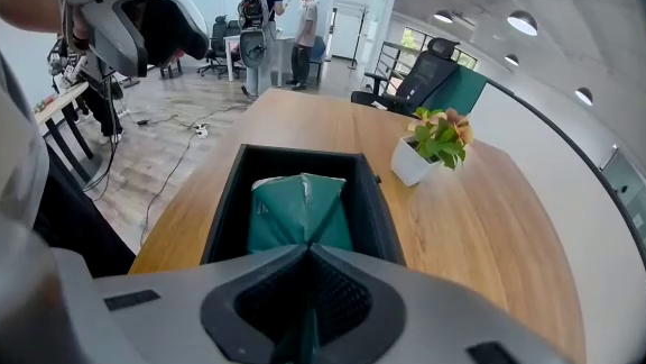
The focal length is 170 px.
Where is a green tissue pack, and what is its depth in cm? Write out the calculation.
Location: (297, 207)
Endpoints: (250, 213), (344, 211)
Span in pixels = sqrt((344 - 250)^2 + (213 - 211)^2) = 94 px
Physical span: about 7.6 cm
Distance = focal length * physical span / span in pixels = 170 * 7.6 / 94 = 13.7 cm
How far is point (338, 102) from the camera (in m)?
0.487
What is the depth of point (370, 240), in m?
0.122
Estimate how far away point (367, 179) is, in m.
0.154
